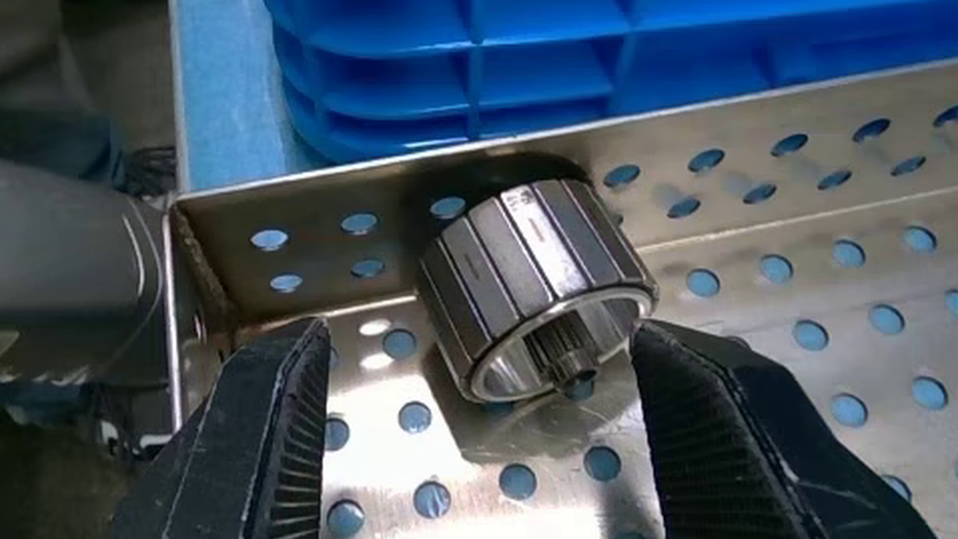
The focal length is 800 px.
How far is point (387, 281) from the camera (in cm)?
14.4
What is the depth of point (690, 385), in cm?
8.7
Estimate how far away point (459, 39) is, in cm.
12.7
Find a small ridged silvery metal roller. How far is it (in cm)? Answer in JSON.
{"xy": [534, 283], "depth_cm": 11.3}
